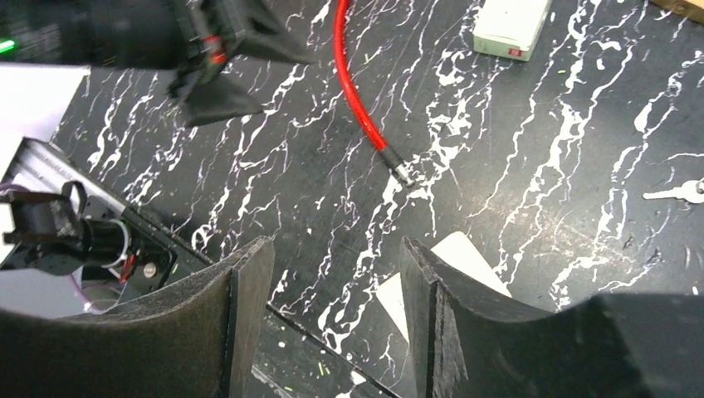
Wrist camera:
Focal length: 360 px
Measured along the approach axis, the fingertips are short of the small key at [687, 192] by 114 mm.
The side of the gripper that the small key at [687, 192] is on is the right.
